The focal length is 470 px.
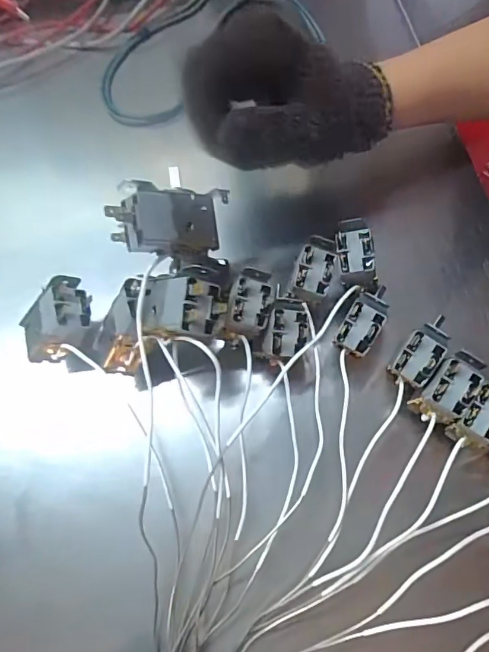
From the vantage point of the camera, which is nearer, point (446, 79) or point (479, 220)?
point (446, 79)

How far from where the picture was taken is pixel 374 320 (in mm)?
283

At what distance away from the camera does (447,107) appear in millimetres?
337

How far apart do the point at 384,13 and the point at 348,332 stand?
1.182ft

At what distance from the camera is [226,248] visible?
14.52 inches

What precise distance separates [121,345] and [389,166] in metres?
0.27

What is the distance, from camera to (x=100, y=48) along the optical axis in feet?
1.46

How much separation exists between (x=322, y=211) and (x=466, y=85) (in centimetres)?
14.0

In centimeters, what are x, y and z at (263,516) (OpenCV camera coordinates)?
(1.4, 13.2, 32.1)

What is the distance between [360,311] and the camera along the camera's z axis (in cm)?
28.6

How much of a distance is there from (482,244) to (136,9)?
38.0 cm

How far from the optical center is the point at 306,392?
0.33 m

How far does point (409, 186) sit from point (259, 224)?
0.443 ft

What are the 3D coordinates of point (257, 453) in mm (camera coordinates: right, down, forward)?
(10, 91, 330)

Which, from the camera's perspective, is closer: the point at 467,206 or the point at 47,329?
the point at 47,329

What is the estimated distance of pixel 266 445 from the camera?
1.086 feet

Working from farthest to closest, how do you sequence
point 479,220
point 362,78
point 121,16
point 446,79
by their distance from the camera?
point 121,16
point 479,220
point 446,79
point 362,78

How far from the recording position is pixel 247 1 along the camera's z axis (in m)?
0.45

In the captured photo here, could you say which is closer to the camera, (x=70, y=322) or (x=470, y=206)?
(x=70, y=322)

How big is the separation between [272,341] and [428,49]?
23.6 centimetres

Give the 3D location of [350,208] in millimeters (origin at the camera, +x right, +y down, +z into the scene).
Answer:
(92, -101, 394)

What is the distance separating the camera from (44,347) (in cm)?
32.0

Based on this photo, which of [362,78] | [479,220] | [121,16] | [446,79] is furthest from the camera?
[121,16]
